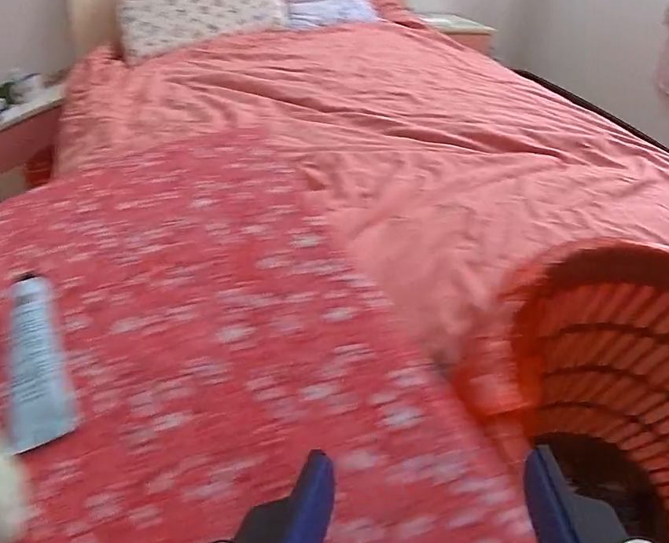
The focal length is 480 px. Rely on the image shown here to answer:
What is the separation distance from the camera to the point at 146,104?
4.183 ft

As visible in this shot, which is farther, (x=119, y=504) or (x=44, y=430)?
(x=44, y=430)

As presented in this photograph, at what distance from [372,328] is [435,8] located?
266.4 cm

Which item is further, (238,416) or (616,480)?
(616,480)

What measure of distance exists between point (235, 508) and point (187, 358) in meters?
0.081

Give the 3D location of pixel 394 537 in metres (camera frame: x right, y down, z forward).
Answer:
(0.019, 0.095, 0.153)

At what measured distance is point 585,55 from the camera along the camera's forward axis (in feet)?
7.754

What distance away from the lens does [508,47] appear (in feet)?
8.899

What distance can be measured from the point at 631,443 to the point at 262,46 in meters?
1.735

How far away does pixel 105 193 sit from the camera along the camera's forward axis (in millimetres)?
356

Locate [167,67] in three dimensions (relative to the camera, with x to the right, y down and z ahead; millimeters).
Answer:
(-610, -725, 1534)

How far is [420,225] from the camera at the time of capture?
721mm

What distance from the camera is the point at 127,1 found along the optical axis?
5.190 feet

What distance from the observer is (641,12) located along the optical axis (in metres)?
1.926

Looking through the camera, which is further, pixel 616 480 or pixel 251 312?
pixel 616 480

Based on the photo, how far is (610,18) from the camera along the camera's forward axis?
83.38 inches

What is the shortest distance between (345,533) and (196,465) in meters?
0.067

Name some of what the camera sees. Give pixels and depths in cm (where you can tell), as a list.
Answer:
- light blue tube (34,361): 20.9 cm
- nightstand (18,141)
- red flowered bedspread (215,384): 21.1 cm
